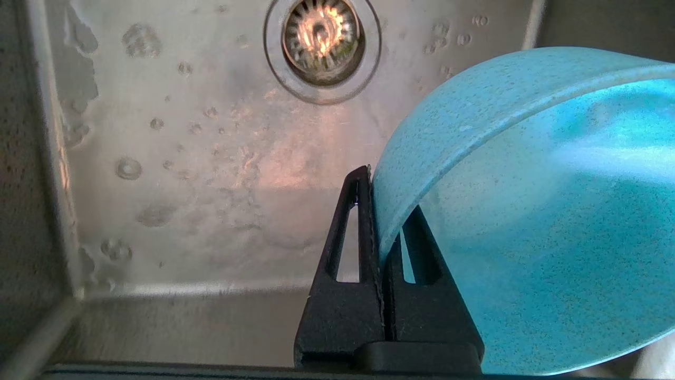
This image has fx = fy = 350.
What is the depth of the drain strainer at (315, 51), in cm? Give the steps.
Physical size ≈ 12.2 cm
Edges: (266, 51), (379, 51)
Apparent size = 379 − 266 = 113 px
Depth = focal length × physical size / apparent size = 350 × 12.2 / 113 = 37.8 cm
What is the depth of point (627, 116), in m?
0.117
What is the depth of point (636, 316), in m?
0.124
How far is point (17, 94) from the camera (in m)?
0.261
